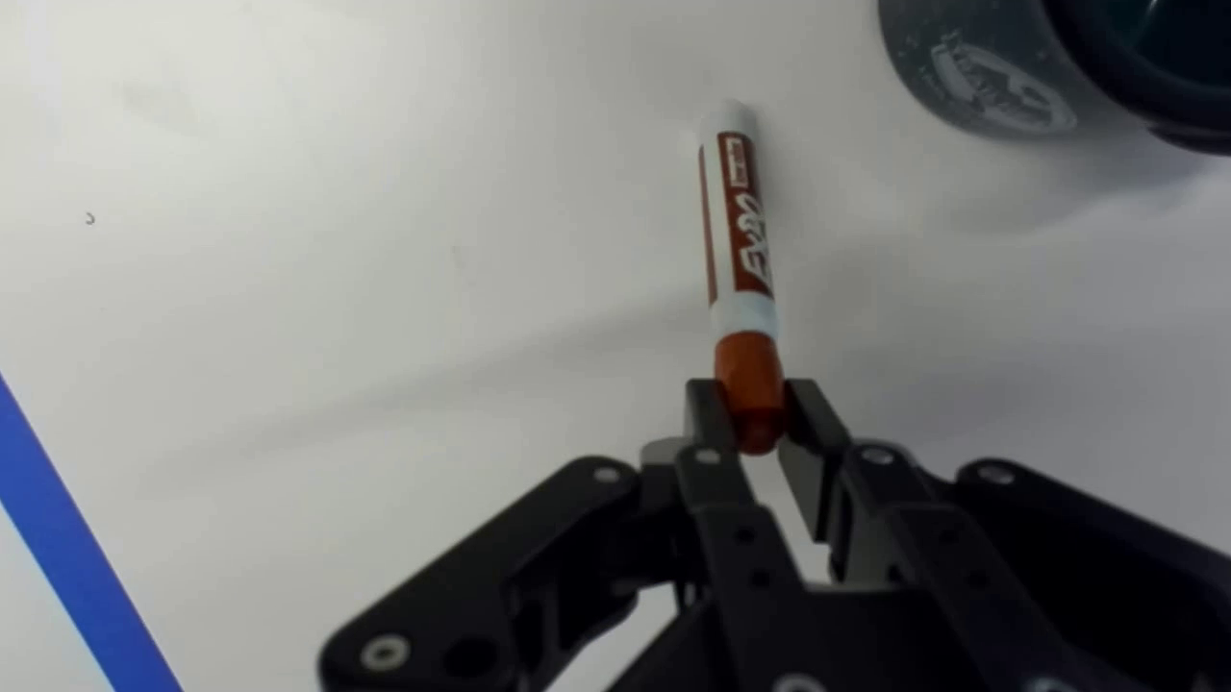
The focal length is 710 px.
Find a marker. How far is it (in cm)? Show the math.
Position in the image: (741, 308)
Edges: (708, 280), (770, 275)
Size in pixels = sqrt((770 - 708)^2 + (280 - 275)^2) = 62 px
True size ≈ 1.6 cm
Distance from the camera = focal length * true size / size in pixels = 710 * 1.6 / 62 = 18.3 cm
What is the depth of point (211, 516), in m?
0.260
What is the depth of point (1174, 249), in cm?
25.6
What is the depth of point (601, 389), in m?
0.257
